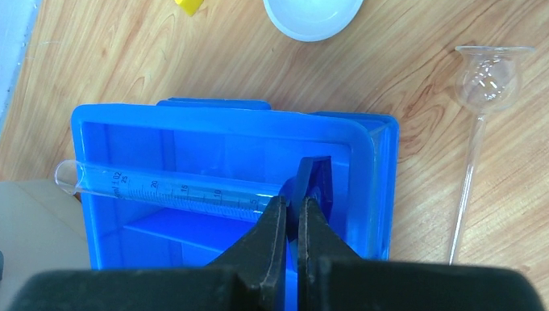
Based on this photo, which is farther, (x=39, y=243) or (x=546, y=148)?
(x=39, y=243)

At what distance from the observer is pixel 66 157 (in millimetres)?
392

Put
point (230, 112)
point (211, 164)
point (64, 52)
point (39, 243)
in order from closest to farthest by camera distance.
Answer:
point (230, 112), point (211, 164), point (39, 243), point (64, 52)

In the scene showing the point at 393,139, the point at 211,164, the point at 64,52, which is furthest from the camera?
the point at 64,52

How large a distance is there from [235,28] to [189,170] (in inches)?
4.63

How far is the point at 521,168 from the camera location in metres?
0.183

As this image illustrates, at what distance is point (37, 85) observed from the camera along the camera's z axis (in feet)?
1.289

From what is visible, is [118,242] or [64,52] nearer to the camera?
[118,242]

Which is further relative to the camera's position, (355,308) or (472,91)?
(472,91)

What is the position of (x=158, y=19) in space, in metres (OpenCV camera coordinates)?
(-0.095, -0.111, 0.291)

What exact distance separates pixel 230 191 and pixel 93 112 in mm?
108

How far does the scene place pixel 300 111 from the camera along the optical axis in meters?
0.243

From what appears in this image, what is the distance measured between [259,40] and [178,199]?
0.129m

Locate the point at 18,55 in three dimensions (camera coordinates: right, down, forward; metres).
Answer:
(-0.297, -0.116, 0.418)

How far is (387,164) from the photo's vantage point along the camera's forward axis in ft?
0.654

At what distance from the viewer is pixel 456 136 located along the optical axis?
196 mm

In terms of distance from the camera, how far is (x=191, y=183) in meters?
0.183

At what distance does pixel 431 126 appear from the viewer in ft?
0.663

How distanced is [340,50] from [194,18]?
0.400ft

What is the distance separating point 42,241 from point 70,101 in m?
0.145

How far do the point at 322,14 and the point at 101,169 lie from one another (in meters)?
0.159

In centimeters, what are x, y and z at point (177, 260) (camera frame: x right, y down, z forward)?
(-8.5, 9.3, 30.7)

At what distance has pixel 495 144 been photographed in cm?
18.7
